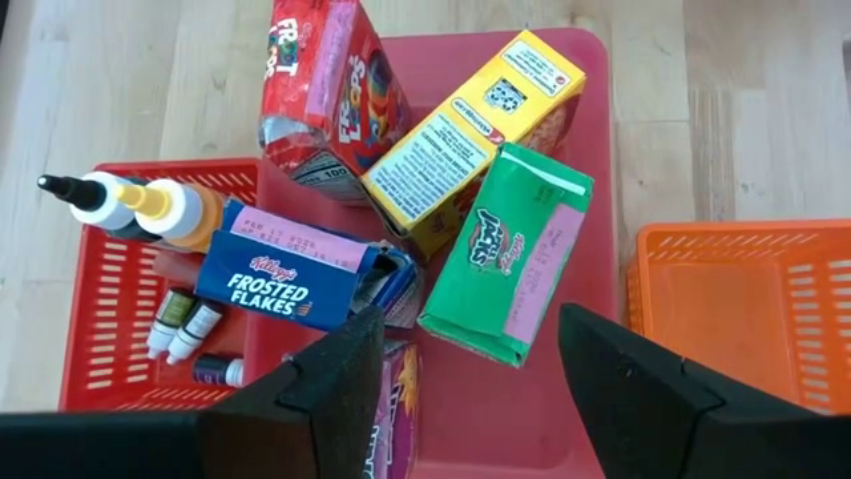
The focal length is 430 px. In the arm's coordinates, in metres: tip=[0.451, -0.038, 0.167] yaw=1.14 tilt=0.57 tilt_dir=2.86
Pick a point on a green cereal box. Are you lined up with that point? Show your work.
Green cereal box: pixel (488, 300)
Spot straight below the gripper: (470, 324)
Offset right in the image ≈ 0.006 m
Offset up in the image ≈ 0.008 m
Image right, in the arm's axes = (cos(yaw), sin(yaw)) = (cos(1.14), sin(1.14)) = (0.418, 0.909)
Image up, in the arm's axes = (-sin(yaw), cos(yaw)) = (-0.909, 0.418)
Move = offset right × image right + offset up × image up = 0.006 × (0.418, 0.909) + 0.008 × (-0.909, 0.418) = (-0.005, 0.009) m
Goal = tip + move = (0.451, -0.038) + (-0.005, 0.009) = (0.446, -0.029) m
Length of the move = √((-0.005)² + 0.009²) = 0.010 m
Lined up (within 0.02 m)? 0.010 < 0.02, so yes
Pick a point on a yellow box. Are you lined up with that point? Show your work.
Yellow box: pixel (507, 107)
Spot straight below the gripper: (470, 324)
Offset right in the image ≈ 0.020 m
Offset up in the image ≈ 0.106 m
Image right, in the arm's axes = (cos(yaw), sin(yaw)) = (cos(1.14), sin(1.14)) = (0.418, 0.909)
Image up, in the arm's axes = (-sin(yaw), cos(yaw)) = (-0.909, 0.418)
Move = offset right × image right + offset up × image up = 0.020 × (0.418, 0.909) + 0.106 × (-0.909, 0.418) = (-0.088, 0.062) m
Goal = tip + move = (0.451, -0.038) + (-0.088, 0.062) = (0.363, 0.024) m
Length of the move = √((-0.088)² + 0.062²) = 0.108 m
Lined up (within 0.02 m)? 0.108 ≥ 0.02, so no
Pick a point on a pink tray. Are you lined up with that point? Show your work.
Pink tray: pixel (500, 425)
Spot straight below the gripper: (470, 324)
Offset right in the image ≈ 0.016 m
Offset up in the image ≈ -0.056 m
Image right, in the arm's axes = (cos(yaw), sin(yaw)) = (cos(1.14), sin(1.14)) = (0.418, 0.909)
Image up, in the arm's axes = (-sin(yaw), cos(yaw)) = (-0.909, 0.418)
Move = offset right × image right + offset up × image up = 0.016 × (0.418, 0.909) + (-0.056) × (-0.909, 0.418) = (0.058, -0.009) m
Goal = tip + move = (0.451, -0.038) + (0.058, -0.009) = (0.509, -0.047) m
Length of the move = √(0.058² + (-0.009)²) = 0.059 m
Lined up (within 0.02 m)? 0.059 ≥ 0.02, so no
